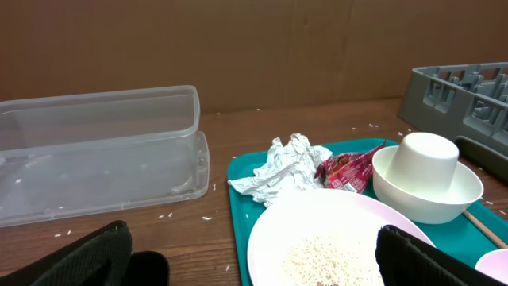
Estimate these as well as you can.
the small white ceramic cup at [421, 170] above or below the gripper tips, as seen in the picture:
above
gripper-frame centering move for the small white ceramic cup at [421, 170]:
192 millimeters to the right, then 85 millimeters down
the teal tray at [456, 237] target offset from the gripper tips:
231 millimeters to the right, then 152 millimeters down, then 145 millimeters forward
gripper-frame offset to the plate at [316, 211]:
78 millimeters to the right, then 147 millimeters down, then 183 millimeters forward
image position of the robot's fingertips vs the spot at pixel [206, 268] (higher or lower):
higher
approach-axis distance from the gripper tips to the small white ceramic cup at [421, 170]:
181 millimeters
